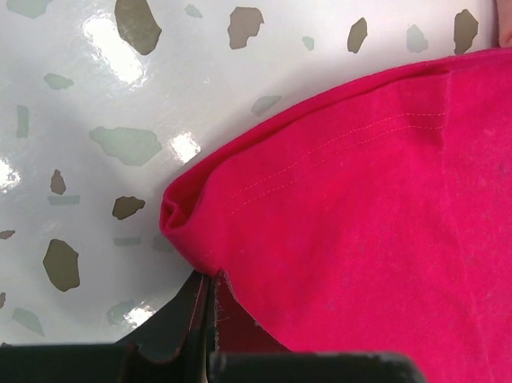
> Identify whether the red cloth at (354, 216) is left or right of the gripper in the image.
right
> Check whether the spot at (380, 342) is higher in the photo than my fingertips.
no
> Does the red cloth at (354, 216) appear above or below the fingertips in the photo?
above
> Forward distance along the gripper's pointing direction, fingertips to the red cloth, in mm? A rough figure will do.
28 mm
